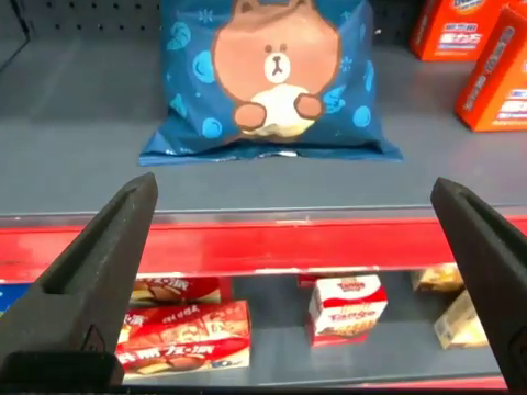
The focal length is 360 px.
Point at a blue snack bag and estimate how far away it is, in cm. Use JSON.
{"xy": [269, 75], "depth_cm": 24.3}
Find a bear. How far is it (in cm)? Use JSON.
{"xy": [277, 45], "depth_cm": 23.8}
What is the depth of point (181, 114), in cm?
26.0
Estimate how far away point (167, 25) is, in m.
0.25
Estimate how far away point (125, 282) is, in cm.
9.6
